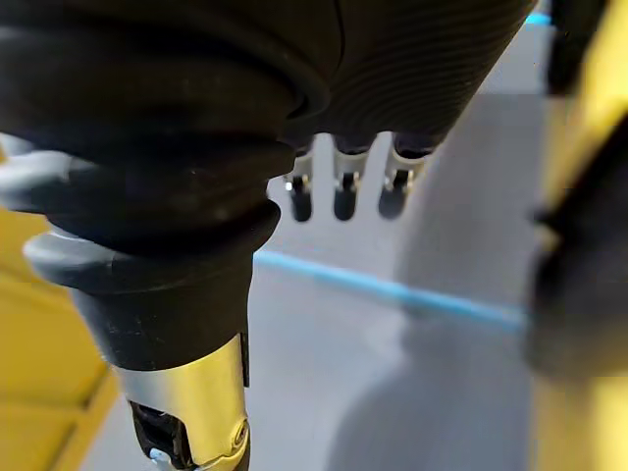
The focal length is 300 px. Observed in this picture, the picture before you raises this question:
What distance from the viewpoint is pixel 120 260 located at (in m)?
0.056

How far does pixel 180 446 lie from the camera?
95 mm

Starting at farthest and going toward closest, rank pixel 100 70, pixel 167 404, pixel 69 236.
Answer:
pixel 167 404 → pixel 69 236 → pixel 100 70

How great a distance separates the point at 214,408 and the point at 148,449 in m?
0.033

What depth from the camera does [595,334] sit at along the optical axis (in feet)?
0.670

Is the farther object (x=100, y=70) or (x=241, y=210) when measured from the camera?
(x=241, y=210)

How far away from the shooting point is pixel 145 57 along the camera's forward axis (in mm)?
39

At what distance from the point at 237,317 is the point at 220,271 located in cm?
2.1

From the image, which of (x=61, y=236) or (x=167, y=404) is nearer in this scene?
(x=61, y=236)

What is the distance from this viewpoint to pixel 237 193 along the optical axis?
6.0 centimetres

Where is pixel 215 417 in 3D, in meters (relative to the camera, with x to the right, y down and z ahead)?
(-0.027, 0.052, 0.091)

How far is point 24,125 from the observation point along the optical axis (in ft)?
0.146

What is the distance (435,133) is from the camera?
90 mm

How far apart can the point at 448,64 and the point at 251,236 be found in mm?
52

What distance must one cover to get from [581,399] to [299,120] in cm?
27.5

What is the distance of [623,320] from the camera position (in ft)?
0.600

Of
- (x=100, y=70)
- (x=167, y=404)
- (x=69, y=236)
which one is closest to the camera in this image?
(x=100, y=70)

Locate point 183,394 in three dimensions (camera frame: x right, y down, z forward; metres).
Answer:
(-0.034, 0.041, 0.083)

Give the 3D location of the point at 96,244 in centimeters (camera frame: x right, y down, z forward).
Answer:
(-4.0, -0.1, 5.7)

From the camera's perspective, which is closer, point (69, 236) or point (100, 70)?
point (100, 70)

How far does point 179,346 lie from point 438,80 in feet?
0.281

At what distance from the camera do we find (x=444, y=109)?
7.6 centimetres

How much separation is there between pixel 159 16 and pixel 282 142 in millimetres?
28
